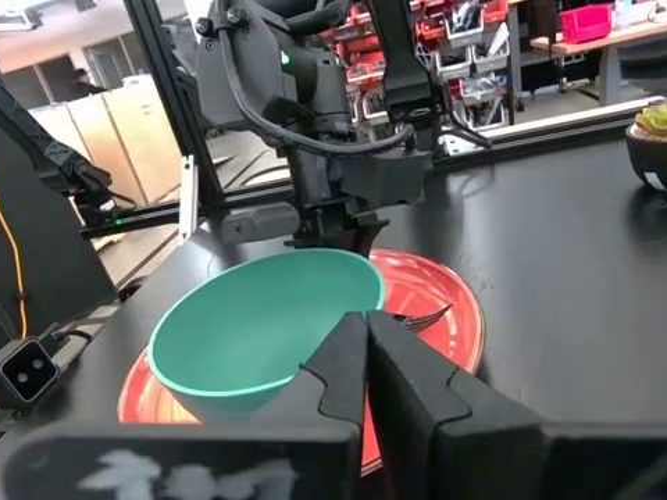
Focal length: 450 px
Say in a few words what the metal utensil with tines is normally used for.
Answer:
Picking up food to eat
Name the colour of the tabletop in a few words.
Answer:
Black
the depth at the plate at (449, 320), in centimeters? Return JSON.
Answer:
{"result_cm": 31.9}
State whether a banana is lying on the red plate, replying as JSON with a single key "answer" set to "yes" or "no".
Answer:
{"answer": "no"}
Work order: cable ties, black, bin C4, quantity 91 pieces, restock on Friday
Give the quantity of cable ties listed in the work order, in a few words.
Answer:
91 pieces
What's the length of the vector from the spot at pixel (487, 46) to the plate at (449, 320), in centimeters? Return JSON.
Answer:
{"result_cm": 201.7}
